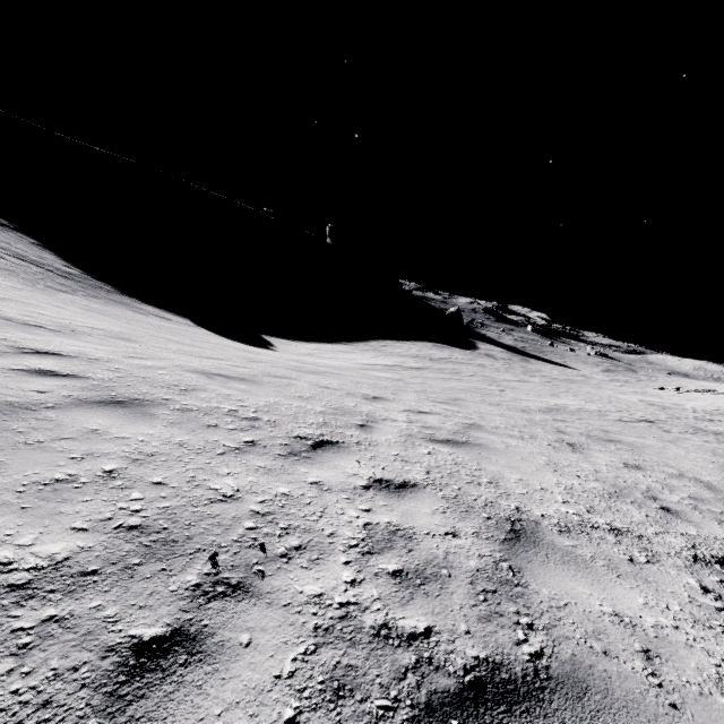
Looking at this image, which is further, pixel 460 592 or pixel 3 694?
pixel 460 592

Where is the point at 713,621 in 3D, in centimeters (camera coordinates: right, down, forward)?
(244, 180, 251)

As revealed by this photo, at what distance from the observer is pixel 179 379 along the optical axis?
5.42m

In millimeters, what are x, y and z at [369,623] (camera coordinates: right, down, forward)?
(37, 1303, 1801)

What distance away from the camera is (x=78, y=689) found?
4.04 feet

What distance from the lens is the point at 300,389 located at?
693 centimetres

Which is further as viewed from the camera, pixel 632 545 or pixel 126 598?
pixel 632 545

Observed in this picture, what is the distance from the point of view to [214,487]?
2.67 metres

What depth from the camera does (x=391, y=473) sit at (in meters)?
3.77

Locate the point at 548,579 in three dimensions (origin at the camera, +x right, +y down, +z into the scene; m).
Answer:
(1.31, 1.53, 2.54)

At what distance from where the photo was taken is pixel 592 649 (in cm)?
198

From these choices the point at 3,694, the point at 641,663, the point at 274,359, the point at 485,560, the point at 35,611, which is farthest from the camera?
the point at 274,359

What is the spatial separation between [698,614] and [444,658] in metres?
2.19

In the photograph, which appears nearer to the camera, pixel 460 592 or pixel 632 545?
pixel 460 592

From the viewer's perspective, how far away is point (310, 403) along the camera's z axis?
19.8 feet

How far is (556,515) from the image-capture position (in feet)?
12.1

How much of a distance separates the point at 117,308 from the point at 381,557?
22698 millimetres

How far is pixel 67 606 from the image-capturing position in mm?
1502

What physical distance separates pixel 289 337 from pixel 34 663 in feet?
104

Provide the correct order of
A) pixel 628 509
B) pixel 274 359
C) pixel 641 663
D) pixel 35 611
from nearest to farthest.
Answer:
pixel 35 611, pixel 641 663, pixel 628 509, pixel 274 359

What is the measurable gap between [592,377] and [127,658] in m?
54.5

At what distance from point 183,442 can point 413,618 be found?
2415 mm

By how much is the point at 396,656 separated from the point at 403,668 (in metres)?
0.06
